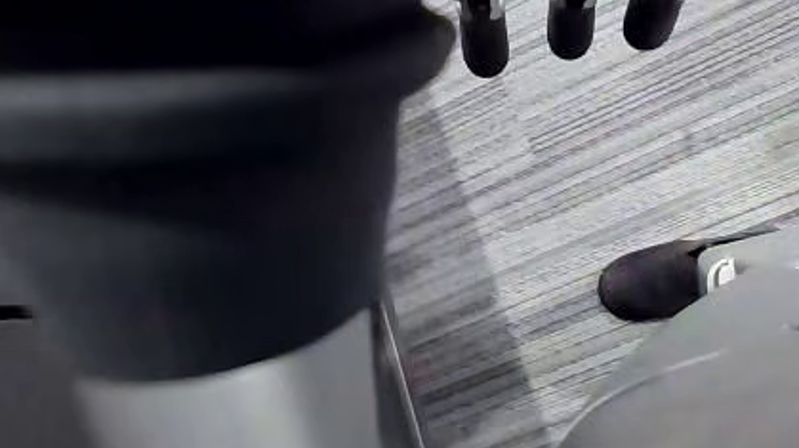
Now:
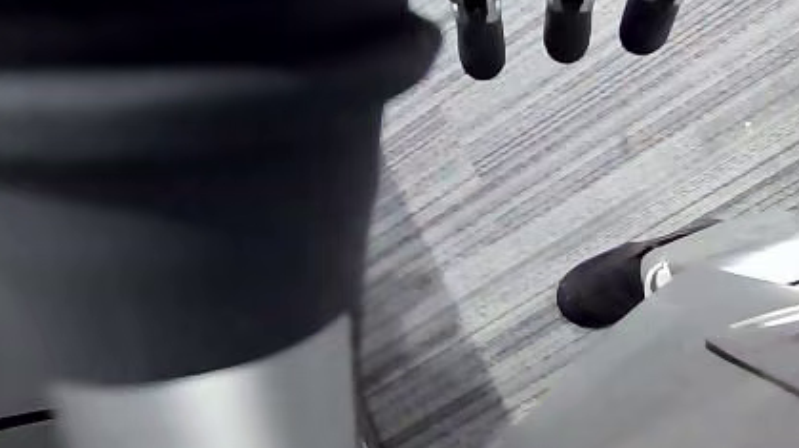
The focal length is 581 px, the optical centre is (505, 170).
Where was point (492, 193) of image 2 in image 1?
[544, 172]
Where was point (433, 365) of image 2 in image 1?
[464, 334]
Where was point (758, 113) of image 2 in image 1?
out of view
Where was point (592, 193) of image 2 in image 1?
[647, 185]
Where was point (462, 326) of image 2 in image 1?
[496, 301]
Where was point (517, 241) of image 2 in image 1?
[564, 223]
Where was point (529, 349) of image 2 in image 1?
[561, 333]
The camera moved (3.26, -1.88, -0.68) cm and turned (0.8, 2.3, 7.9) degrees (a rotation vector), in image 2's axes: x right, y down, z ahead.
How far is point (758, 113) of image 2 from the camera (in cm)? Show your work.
Match in image 1: out of view, so can't triangulate
Depth by eye ≈ 58.6 cm
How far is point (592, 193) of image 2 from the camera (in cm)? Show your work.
Match in image 1: (647, 185)
Lens distortion: small
With the camera's turn undone = (647, 185) rotated by (-0.8, -2.3, -7.9) degrees = (624, 175)
Shift in x = 624 - 592 = 32 px
Pixels from centre = 624 - 505 = 119 px
Depth = (focal length * move right - pixels from centre * move ahead) / shift = (581 * 3.26 - 119 * (-0.68)) / 32 = (1894.06 - (-80.92)) / 32 = 1974.98 / 32 = 61.7 cm
